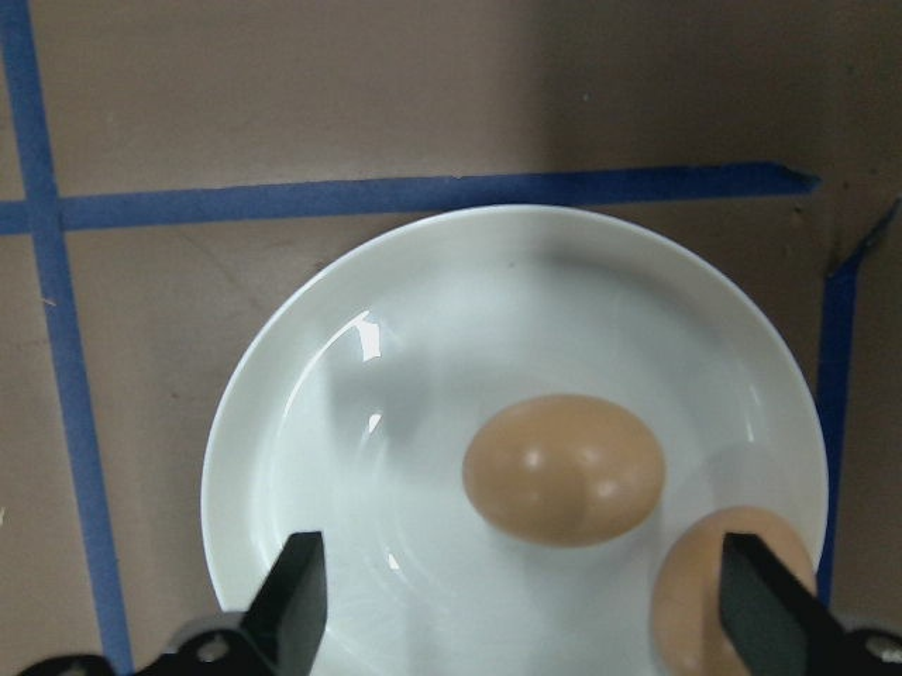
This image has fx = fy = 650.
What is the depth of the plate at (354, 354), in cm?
19.0
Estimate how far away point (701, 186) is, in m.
0.195
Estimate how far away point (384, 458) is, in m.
0.204
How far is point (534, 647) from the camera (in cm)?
21.5
